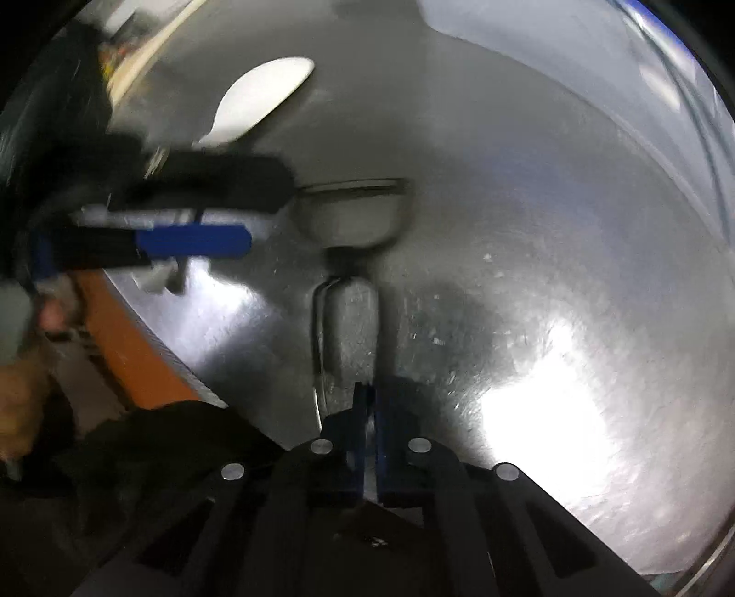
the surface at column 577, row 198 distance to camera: 97 mm.
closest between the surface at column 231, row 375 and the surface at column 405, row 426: The surface at column 405, row 426.
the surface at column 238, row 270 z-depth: 151 mm.
